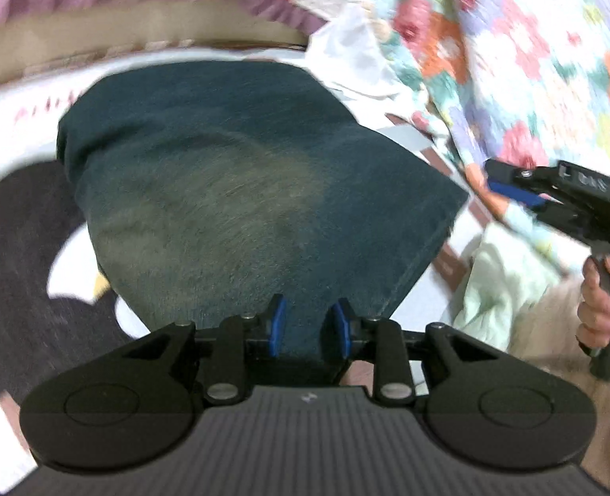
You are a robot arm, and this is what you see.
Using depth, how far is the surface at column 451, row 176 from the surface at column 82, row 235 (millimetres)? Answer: Around 548 millimetres.
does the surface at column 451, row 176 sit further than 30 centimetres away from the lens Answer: yes
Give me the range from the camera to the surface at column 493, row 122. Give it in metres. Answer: I'd estimate 0.434 metres.
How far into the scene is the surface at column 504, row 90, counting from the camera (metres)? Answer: I'd say 0.409 metres.
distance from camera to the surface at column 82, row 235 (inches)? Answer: The camera is 6.5 inches from the surface at column 82, row 235.
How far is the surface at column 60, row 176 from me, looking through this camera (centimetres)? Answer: Around 17.3 centimetres.
